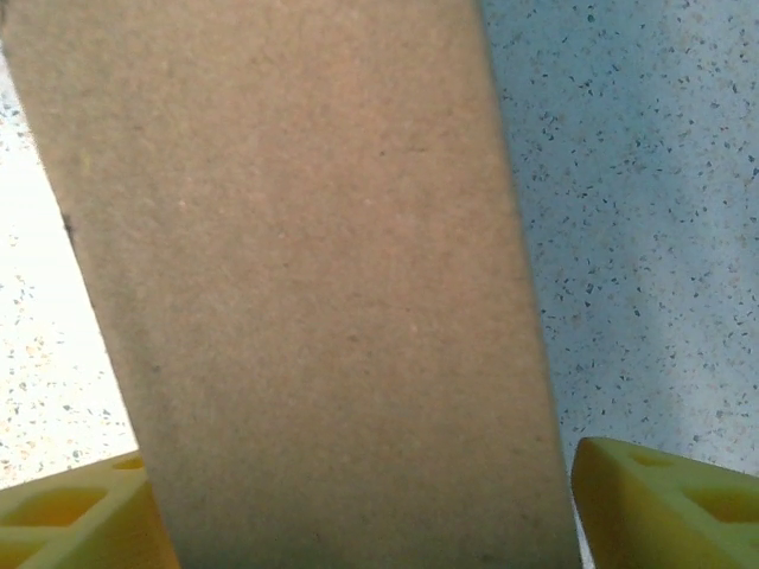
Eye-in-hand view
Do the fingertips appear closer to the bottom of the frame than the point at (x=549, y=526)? No.
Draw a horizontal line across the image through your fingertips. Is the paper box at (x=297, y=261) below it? No.
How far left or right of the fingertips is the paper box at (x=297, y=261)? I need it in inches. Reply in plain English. To be in line with the paper box at (x=297, y=261), the fingertips should slide 0.4 inches left.
